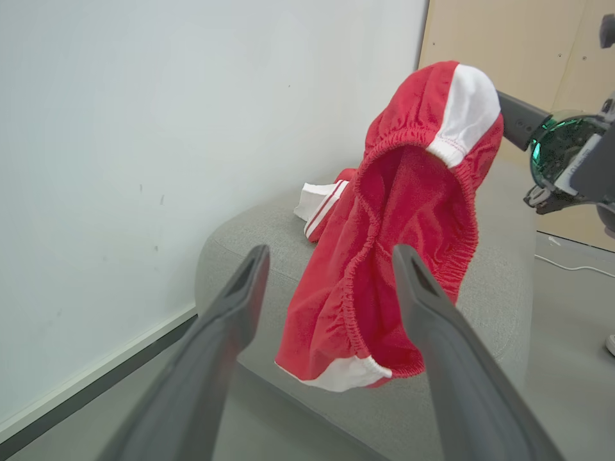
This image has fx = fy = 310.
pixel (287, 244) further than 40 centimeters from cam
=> yep
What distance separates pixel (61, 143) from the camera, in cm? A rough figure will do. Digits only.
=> 45
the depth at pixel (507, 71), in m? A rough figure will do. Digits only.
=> 1.15
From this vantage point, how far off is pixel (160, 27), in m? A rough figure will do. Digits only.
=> 0.51
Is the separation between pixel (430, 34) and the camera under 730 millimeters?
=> nope
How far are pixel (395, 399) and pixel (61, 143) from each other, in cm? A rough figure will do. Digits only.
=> 58
